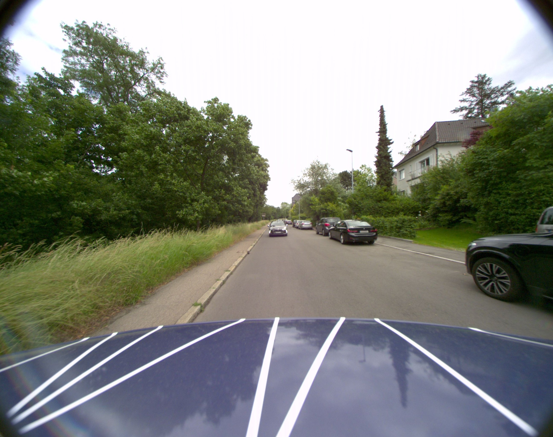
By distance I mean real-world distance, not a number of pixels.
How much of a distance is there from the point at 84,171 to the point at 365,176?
22.3 meters

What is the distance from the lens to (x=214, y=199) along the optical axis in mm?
14895

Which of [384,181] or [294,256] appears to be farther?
[384,181]

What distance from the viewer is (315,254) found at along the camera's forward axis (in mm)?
9104

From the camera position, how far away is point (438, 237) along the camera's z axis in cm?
1225

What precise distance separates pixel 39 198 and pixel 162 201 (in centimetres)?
990

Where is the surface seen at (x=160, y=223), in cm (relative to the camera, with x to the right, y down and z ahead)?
(-1236, 24, 2048)

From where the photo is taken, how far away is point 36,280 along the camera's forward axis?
3255 mm

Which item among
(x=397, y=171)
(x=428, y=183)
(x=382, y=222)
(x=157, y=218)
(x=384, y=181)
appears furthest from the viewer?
(x=397, y=171)

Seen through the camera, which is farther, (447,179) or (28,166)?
(447,179)

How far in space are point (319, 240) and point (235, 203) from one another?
683cm

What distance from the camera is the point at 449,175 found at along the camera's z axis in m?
13.8

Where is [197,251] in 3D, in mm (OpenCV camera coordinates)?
(-2765, 1055, 6715)

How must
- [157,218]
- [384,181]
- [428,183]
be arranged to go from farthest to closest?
[384,181]
[157,218]
[428,183]

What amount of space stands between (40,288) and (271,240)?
42.9ft

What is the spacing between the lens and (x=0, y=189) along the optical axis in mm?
6977

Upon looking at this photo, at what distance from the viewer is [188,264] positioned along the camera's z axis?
6.18 metres

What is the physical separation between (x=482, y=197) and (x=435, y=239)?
313cm

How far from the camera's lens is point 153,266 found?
15.2 ft

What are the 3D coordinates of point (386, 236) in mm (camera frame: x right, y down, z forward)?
(7435, 1108, 13250)

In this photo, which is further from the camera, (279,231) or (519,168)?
(279,231)

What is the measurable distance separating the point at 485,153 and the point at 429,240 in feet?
16.4

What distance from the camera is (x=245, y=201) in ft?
47.6
